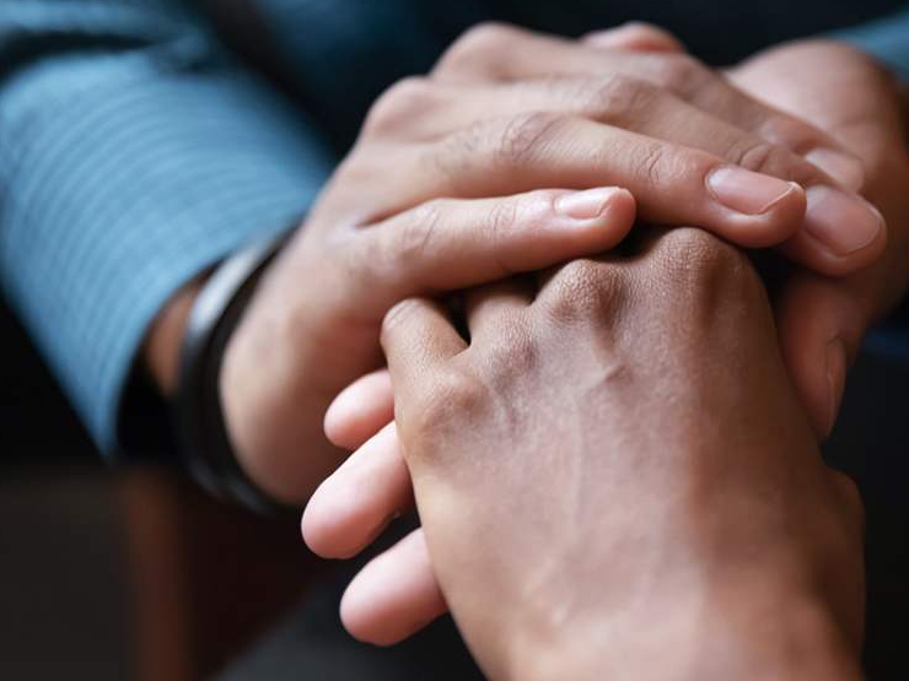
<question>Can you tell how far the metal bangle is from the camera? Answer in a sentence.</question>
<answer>The camera's distance to the metal bangle comes out to 0.237 m.</answer>
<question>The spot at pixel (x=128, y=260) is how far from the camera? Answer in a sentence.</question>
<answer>The camera sees the spot at pixel (x=128, y=260) at a depth of 0.249 m.</answer>
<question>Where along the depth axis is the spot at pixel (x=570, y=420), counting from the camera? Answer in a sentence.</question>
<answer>The photo places the spot at pixel (x=570, y=420) at a depth of 0.164 m.</answer>
